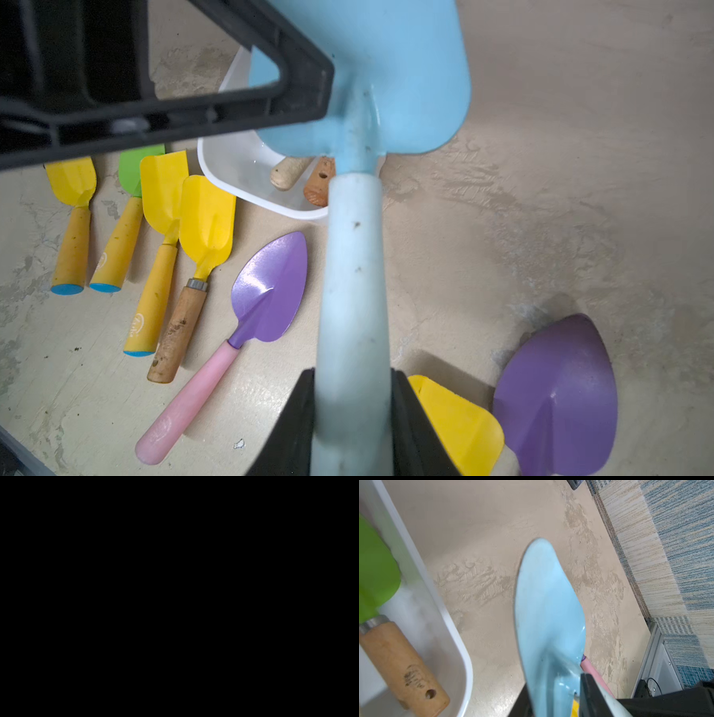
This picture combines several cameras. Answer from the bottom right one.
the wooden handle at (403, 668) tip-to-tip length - 9 cm
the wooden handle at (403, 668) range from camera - 14 cm
